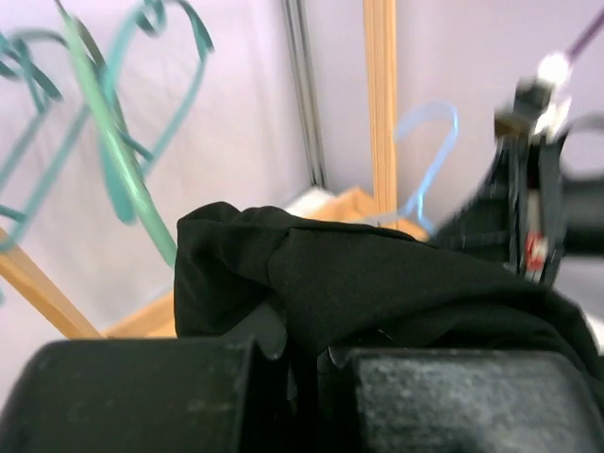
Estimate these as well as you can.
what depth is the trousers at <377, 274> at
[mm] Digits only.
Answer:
98
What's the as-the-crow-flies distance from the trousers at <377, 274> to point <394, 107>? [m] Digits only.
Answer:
0.512
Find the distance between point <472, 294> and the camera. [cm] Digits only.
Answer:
9.3
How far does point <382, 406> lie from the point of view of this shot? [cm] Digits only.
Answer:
3.0
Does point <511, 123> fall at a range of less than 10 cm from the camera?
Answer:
No
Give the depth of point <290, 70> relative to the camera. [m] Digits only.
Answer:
0.757
